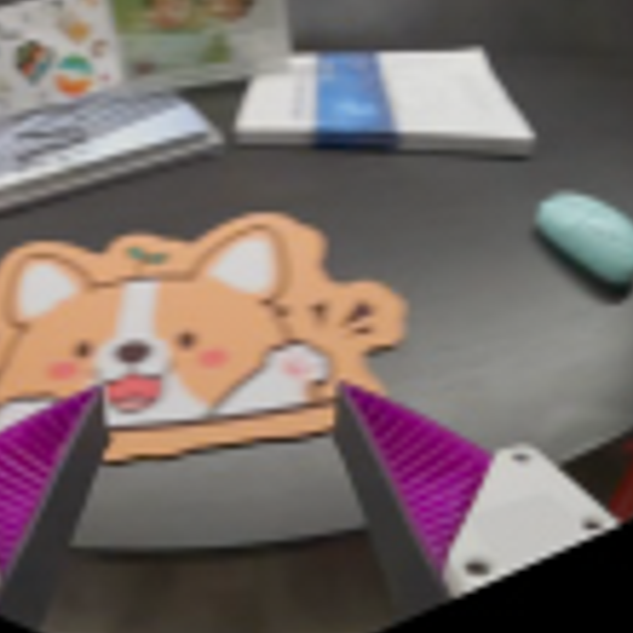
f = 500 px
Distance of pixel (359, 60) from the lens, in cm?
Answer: Estimated at 57.7 cm.
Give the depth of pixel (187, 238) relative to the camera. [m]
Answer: 0.366 m or so.
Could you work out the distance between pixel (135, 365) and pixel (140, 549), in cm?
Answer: Straight line: 11.2 cm.
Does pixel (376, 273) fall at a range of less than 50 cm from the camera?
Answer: Yep
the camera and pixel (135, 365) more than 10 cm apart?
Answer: Yep
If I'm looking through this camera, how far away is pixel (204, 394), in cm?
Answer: It's roughly 26.9 cm from the lens.
